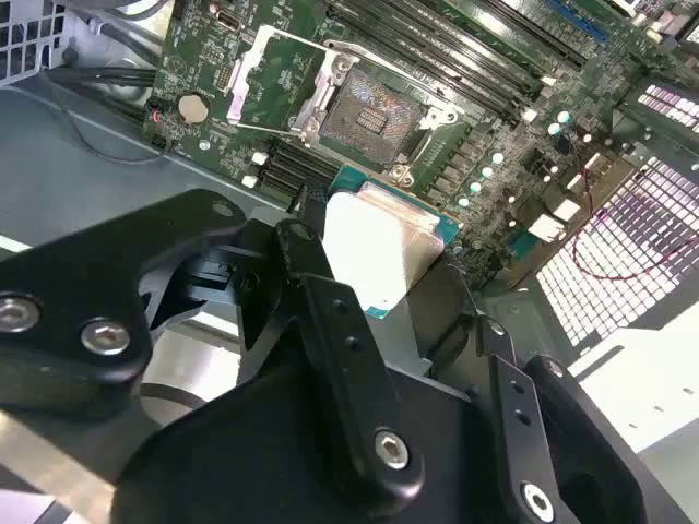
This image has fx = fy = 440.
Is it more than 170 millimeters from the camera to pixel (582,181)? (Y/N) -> Y
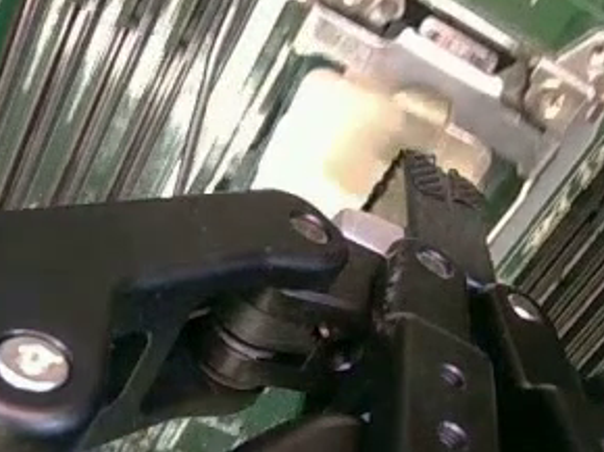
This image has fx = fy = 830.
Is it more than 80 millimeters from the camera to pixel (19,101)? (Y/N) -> Y
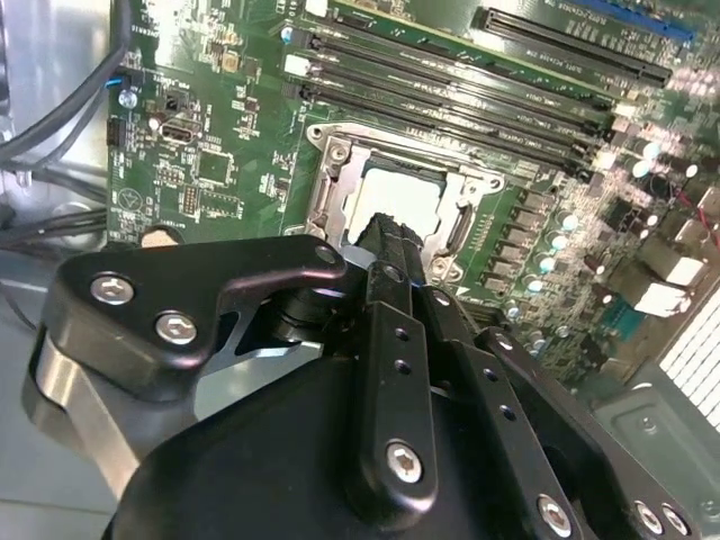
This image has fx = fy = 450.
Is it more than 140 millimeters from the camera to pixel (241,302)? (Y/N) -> N
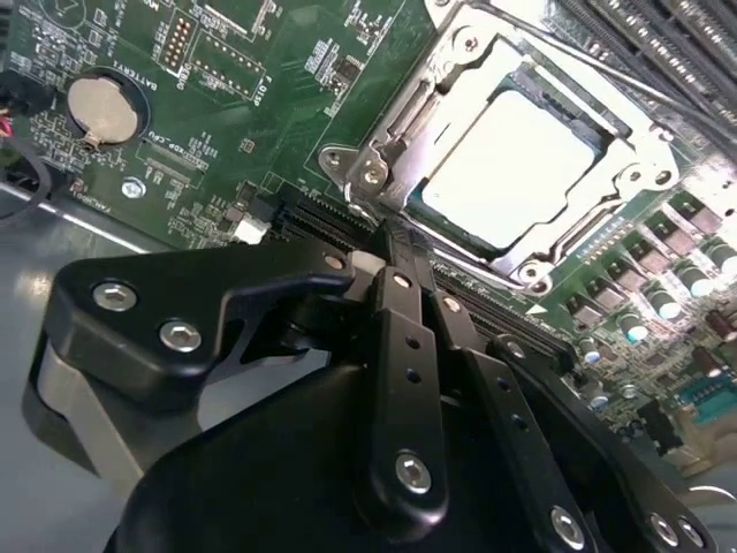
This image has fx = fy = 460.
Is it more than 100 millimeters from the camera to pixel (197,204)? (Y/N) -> Y
